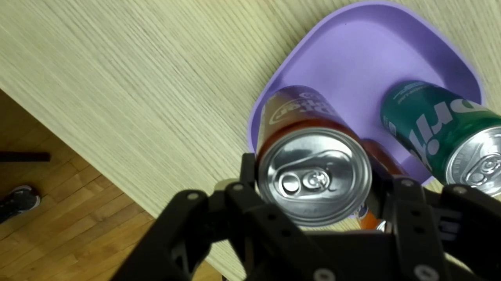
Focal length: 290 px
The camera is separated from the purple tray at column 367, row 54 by 252 mm.
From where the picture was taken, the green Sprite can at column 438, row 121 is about 201 mm away.
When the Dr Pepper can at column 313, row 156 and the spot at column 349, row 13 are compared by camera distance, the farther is the spot at column 349, row 13.
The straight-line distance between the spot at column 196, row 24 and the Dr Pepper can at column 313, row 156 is 177 mm.
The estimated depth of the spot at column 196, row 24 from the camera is 251 mm.
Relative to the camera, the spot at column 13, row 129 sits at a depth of 1096 mm.
